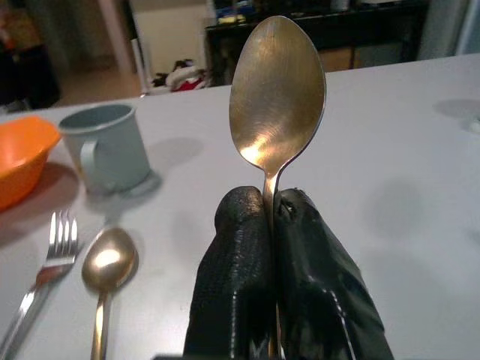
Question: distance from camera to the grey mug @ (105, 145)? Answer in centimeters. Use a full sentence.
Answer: The range from the camera to the grey mug @ (105, 145) is 30.0 cm.

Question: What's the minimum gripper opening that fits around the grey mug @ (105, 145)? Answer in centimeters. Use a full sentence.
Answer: The real-world width of the grey mug @ (105, 145) is close to 7.1 cm.

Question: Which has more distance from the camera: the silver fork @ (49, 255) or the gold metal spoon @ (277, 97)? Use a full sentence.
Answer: Measured from the camera, the farther of the gold metal spoon @ (277, 97) and the silver fork @ (49, 255) is the silver fork.

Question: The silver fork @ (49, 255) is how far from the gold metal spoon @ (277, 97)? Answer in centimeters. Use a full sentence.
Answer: The estimated distance from the silver fork @ (49, 255) to the gold metal spoon @ (277, 97) is 23.9 cm.

